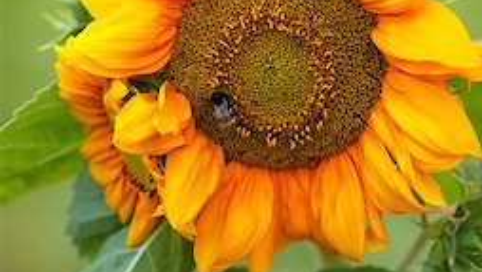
depth to the sunflower head at pixel (276, 71)	875 mm
